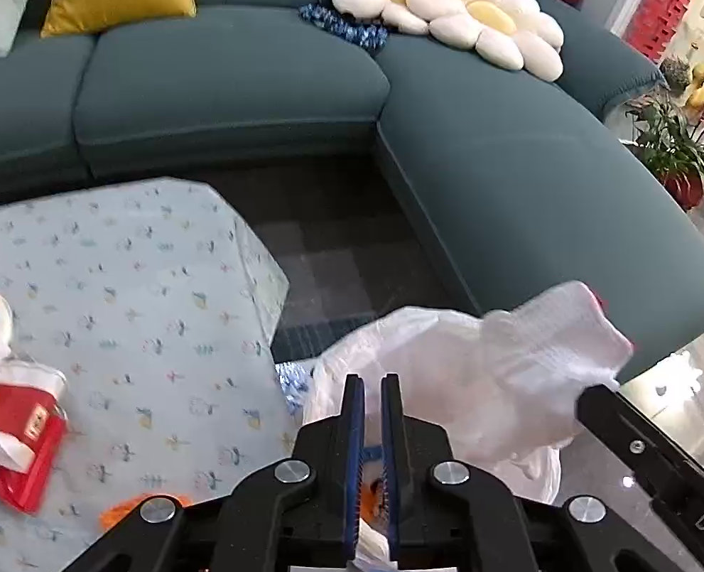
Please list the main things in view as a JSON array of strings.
["sofa", "cushions", "covered table", "red and white packet", "lined waste bin", "white glove-like fabric item", "potted plant", "black gripper"]
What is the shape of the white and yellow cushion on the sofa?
A flower
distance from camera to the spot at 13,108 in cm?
64.3 centimetres.
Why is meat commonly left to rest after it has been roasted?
Resting allows the meat to retain more of its juices when it is carved.
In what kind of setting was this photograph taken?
It was taken in a living room.
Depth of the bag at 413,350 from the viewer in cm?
45.7 centimetres.
